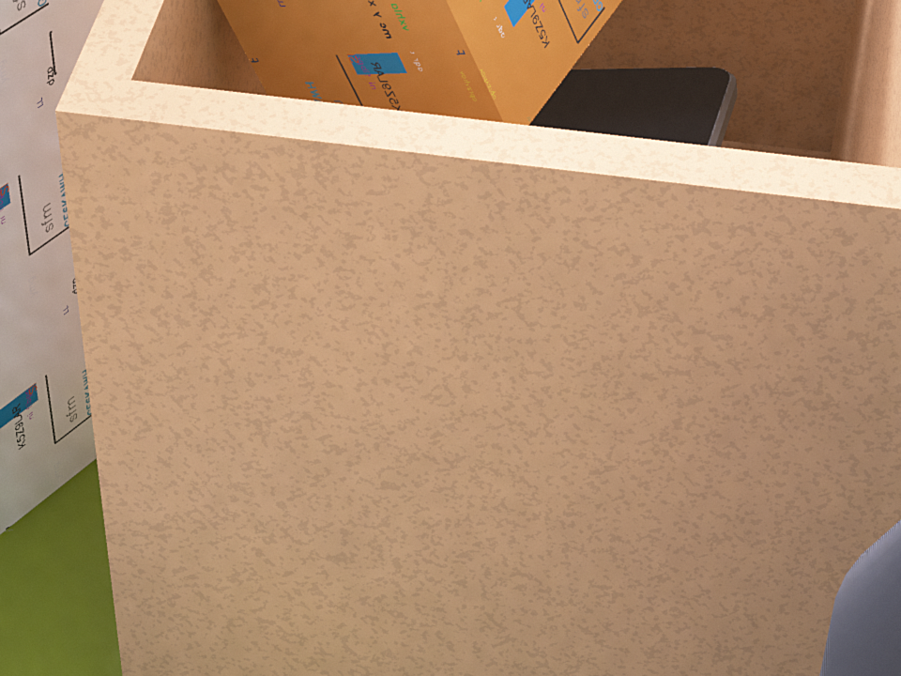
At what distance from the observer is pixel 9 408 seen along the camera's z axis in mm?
709

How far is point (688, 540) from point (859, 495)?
4.6cm

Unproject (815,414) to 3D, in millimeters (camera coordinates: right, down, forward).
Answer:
(85, 18, 562)

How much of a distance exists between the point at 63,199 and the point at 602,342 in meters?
0.196

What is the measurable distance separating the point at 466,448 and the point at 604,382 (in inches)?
1.68

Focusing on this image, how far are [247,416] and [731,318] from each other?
0.125 m

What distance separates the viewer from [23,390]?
0.710 meters

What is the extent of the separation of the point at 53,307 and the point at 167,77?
14.5 cm

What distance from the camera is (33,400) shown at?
717 mm

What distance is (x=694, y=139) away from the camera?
787 mm

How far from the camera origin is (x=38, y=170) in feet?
2.192

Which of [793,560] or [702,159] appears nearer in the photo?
[702,159]

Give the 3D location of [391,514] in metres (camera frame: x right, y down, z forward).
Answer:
(-0.015, 0.044, 0.609)

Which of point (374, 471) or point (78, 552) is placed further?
point (78, 552)

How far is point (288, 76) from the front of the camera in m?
0.615

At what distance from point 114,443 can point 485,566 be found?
0.099 meters

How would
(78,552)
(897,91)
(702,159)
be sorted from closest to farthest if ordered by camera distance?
(702,159), (897,91), (78,552)

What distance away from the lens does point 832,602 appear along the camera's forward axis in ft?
1.987

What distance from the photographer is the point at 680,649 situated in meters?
0.628

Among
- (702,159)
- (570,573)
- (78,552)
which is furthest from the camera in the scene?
(78,552)

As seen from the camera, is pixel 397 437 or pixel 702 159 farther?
pixel 397 437

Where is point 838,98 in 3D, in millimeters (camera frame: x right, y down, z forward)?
(137, -85, 854)

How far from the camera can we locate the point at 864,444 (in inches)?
22.28
